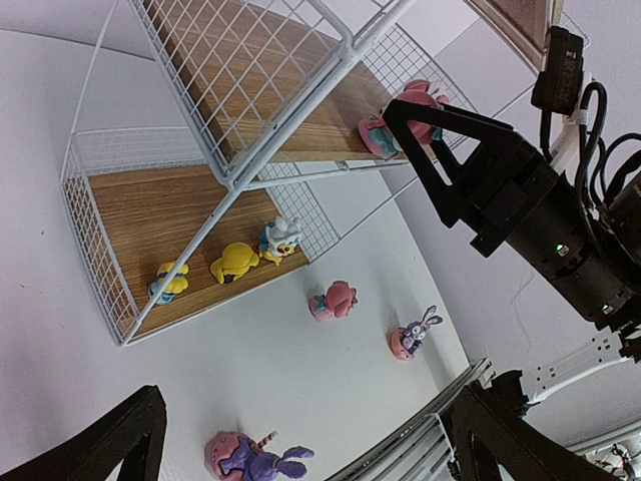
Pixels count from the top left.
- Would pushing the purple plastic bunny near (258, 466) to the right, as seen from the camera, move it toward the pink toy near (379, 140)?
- Yes
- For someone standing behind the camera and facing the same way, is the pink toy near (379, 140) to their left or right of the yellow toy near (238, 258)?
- Right
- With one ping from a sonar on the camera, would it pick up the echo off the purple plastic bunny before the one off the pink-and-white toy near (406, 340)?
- Yes
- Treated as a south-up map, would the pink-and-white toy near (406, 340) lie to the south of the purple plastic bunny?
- Yes
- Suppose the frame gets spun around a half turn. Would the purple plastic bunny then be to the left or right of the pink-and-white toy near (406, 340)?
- Right
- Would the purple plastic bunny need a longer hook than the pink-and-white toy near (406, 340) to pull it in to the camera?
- No
